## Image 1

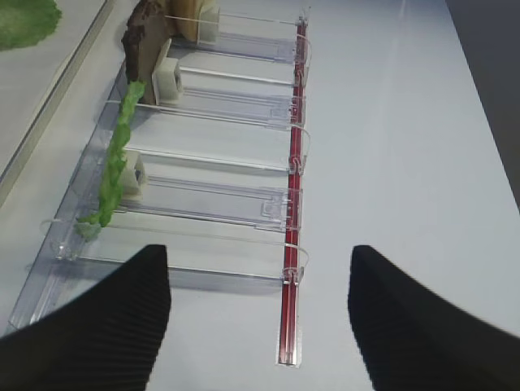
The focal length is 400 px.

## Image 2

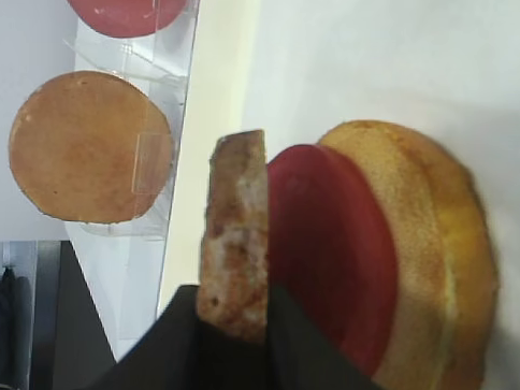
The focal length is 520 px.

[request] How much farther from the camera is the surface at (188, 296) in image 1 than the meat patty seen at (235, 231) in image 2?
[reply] 7.2 inches
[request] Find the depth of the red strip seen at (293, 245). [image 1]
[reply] 12.4 inches
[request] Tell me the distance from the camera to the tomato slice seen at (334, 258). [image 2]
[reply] 6.0 inches
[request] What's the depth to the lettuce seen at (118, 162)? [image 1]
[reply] 8.9 inches
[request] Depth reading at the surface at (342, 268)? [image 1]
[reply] 12.1 inches
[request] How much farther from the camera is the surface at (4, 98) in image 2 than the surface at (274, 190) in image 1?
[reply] 15.4 inches
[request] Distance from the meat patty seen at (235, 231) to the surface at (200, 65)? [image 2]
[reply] 6.8 inches
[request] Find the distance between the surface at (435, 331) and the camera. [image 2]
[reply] 5.1 inches
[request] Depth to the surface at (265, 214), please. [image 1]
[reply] 13.0 inches
